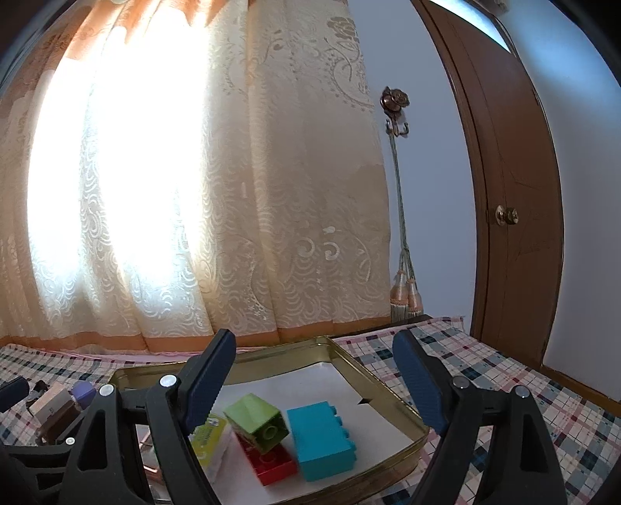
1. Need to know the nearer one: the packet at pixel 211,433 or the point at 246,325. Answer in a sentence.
Between the packet at pixel 211,433 and the point at 246,325, the one closer to the camera is the packet at pixel 211,433.
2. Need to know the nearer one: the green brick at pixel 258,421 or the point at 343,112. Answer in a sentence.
Between the green brick at pixel 258,421 and the point at 343,112, the one closer to the camera is the green brick at pixel 258,421.
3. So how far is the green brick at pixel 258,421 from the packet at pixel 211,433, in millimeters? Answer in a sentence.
Going straight from the green brick at pixel 258,421 to the packet at pixel 211,433 covers 55 mm.
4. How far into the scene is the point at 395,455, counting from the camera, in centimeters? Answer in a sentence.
Looking through the camera, the point at 395,455 is about 11.2 cm away.
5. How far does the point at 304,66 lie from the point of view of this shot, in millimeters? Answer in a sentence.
Seen from the camera, the point at 304,66 lies at a depth of 284 mm.
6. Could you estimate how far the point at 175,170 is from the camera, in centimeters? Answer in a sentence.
In camera coordinates, the point at 175,170 has a depth of 29.7 cm.
